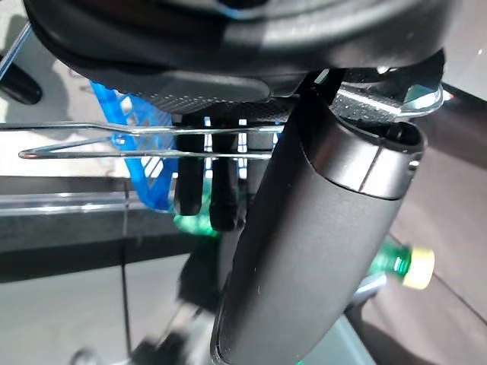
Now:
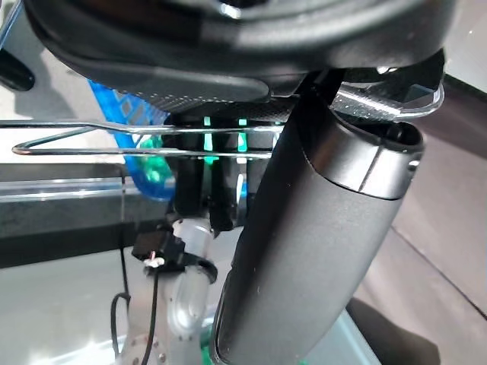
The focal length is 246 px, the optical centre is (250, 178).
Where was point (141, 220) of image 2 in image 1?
[144, 235]
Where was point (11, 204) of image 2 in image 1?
[12, 217]
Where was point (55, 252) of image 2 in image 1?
[55, 268]
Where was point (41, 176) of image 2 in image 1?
[44, 189]
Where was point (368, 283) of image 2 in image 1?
[381, 306]
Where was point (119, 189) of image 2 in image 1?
[123, 204]
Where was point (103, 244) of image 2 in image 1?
[104, 260]
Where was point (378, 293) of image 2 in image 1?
[391, 317]
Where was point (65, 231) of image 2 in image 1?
[66, 246]
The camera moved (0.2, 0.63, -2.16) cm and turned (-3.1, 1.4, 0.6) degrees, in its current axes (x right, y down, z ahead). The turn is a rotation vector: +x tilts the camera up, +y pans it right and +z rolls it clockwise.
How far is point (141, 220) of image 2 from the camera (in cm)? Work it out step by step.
Same point in image 1: (144, 235)
Lens distortion: small
Corrected for the turn = (144, 235) rotated by (3.1, -1.4, -0.6) degrees = (139, 223)
Parallax in y = 223 - 220 = 3 px, too small to triangulate
Estimated depth: about 80.3 cm
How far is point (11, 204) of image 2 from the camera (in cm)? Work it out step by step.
Same point in image 1: (12, 217)
Lens distortion: small
Corrected for the turn = (12, 217) rotated by (3.1, -1.4, -0.6) degrees = (2, 207)
Parallax in x = 2 - 11 = -9 px, too small to triangulate
Estimated depth: about 58.2 cm
